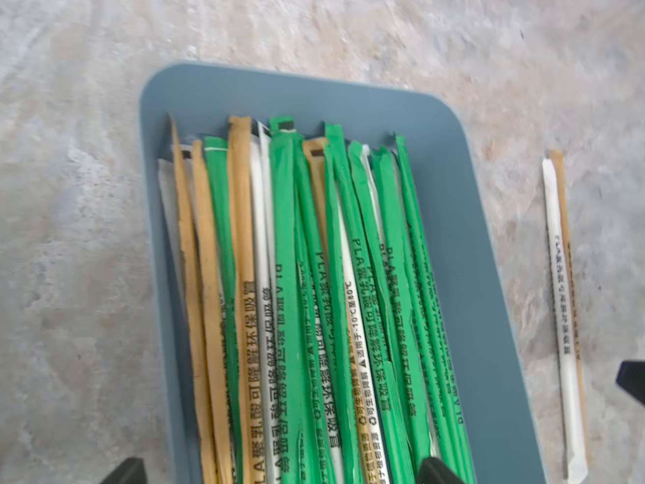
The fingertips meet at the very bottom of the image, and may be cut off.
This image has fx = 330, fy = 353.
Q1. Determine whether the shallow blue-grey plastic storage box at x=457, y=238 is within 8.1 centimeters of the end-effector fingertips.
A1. No

